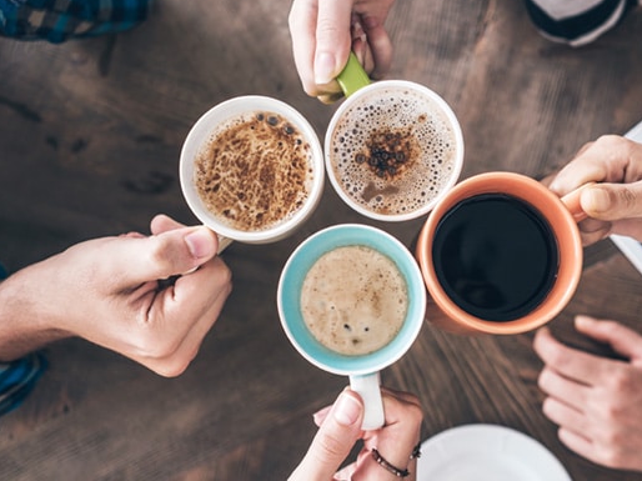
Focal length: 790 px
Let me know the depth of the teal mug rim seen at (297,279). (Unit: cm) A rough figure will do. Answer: 44 centimetres
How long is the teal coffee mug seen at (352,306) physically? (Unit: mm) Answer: 113 millimetres
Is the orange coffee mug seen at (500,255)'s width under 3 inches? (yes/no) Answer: no
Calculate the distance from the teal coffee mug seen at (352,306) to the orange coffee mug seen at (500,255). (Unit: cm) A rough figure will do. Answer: 9 centimetres
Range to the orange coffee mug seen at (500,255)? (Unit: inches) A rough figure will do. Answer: 18 inches
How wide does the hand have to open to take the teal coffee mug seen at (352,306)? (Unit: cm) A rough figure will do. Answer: 8 centimetres
